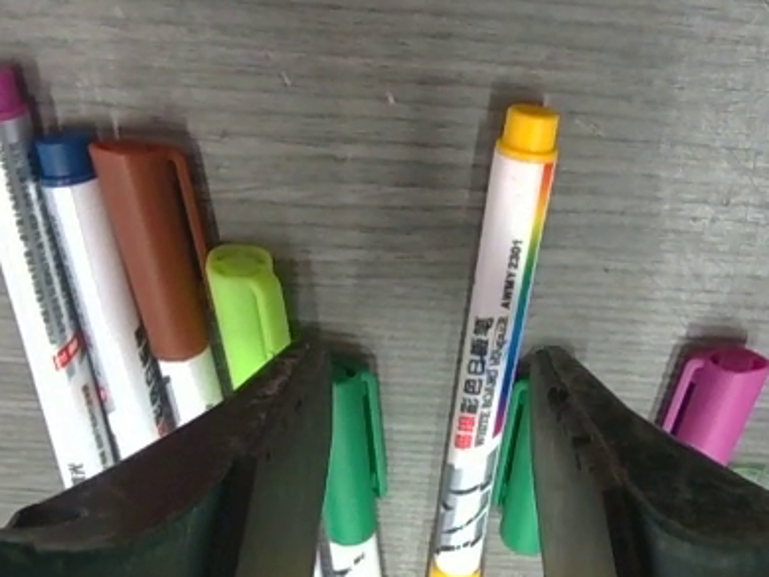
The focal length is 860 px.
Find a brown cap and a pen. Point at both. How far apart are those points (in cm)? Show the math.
Brown cap: pixel (147, 190), depth ~ 14.5 cm
Pen: pixel (524, 153), depth ~ 14.2 cm
Offset in the image plane ~ 6.4 cm
Depth offset = 14.5 - 14.2 = 0.3 cm
Total distance = sqrt(offset in the image plane**2 + depth offset**2) = sqrt(6.4**2 + 0.3**2) = 6.4 cm
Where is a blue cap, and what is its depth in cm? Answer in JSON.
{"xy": [60, 151], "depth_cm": 14.2}
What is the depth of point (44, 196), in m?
0.146
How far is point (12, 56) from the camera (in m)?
0.145
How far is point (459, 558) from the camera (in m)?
0.177
